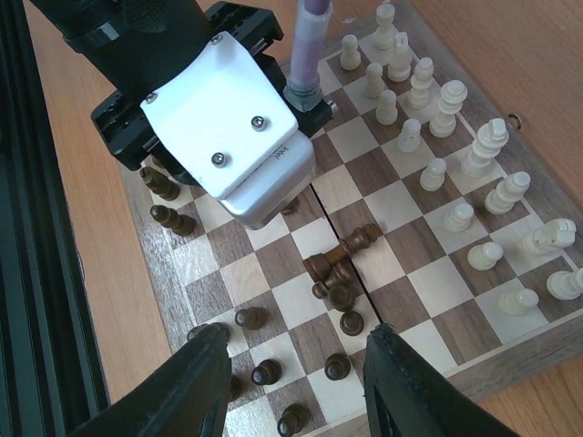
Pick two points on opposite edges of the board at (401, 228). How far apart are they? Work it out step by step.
Physical size ≈ 24.3 cm
Edges: (231, 334), (529, 149)
Apparent size = √((529 - 231)² + (334 - 149)²) = 351 px
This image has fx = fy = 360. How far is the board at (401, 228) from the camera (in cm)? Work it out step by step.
Depth = focal length · physical size / apparent size = 360 · 24.3 / 351 = 24.9 cm
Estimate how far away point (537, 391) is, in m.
0.222
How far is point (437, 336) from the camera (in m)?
0.220
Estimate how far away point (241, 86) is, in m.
0.142
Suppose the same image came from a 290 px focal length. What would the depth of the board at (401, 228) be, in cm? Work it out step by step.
Depth = focal length · physical size / apparent size = 290 · 24.3 / 351 = 20.1 cm
